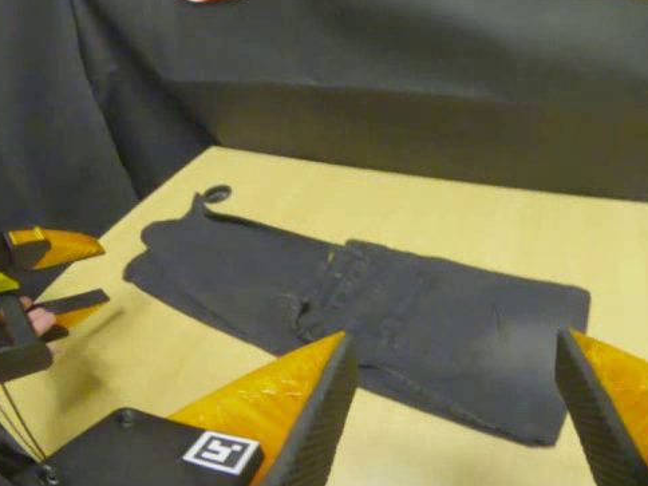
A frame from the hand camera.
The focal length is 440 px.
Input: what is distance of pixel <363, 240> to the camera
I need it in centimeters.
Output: roughly 58.2 cm
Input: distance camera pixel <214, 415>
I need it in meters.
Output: roughly 0.110 m
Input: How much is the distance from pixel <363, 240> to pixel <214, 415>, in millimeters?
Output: roughly 484 mm
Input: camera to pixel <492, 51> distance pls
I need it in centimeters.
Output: roughly 43.3 cm
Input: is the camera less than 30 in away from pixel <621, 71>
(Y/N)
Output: Y
